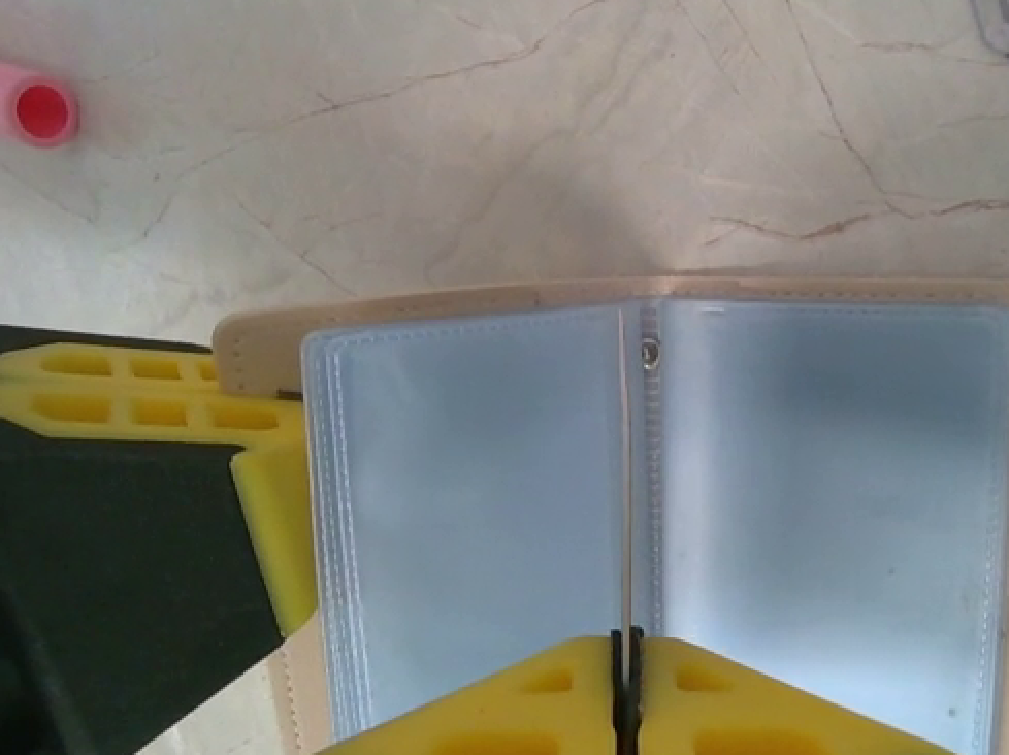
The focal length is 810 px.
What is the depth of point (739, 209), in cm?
15.2
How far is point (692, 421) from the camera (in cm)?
15.7
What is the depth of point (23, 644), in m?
0.111
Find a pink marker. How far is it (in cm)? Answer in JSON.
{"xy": [15, 104], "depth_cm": 23.3}
